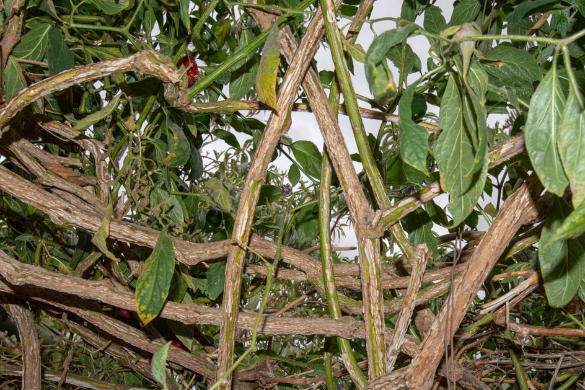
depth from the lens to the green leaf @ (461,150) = 556 mm
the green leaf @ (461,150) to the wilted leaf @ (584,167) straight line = 145 mm
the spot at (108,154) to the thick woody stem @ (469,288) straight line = 630 mm
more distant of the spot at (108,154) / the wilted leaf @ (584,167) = The spot at (108,154)
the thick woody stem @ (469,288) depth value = 681 mm
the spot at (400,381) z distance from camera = 727 mm
